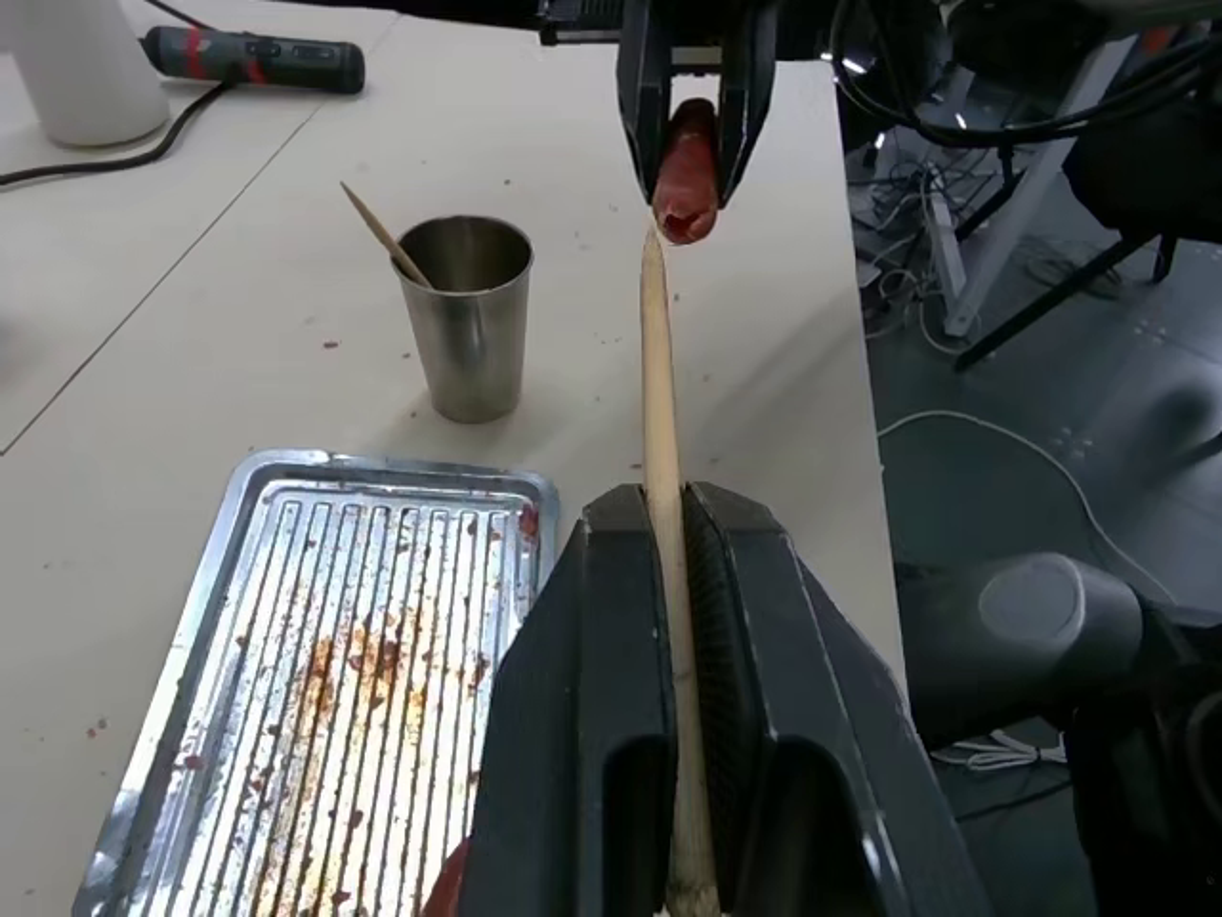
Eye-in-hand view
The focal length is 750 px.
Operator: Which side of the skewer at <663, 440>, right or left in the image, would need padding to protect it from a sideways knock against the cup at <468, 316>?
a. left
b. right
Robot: a
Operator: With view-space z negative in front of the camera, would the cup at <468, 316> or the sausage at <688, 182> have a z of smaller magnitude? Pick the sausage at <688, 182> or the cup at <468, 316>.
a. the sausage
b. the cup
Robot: a
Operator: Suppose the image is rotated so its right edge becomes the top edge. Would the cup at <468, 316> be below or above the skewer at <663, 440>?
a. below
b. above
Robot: a
